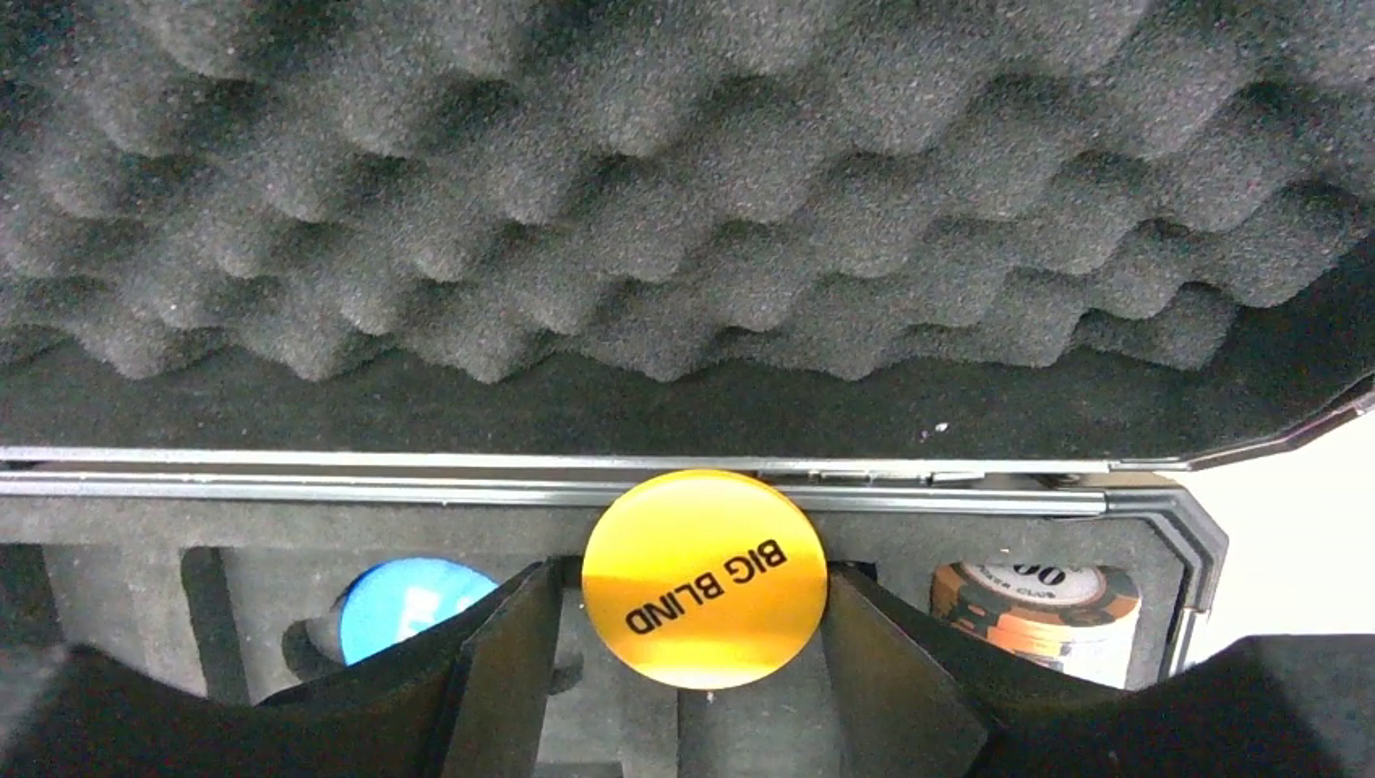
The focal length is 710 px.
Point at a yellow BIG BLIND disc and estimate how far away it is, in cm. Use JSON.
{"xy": [704, 579], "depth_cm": 12.4}
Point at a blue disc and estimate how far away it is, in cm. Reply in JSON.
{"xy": [396, 600], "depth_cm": 16.4}
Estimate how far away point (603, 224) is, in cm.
10.6
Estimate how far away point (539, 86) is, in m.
0.087
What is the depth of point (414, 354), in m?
0.135
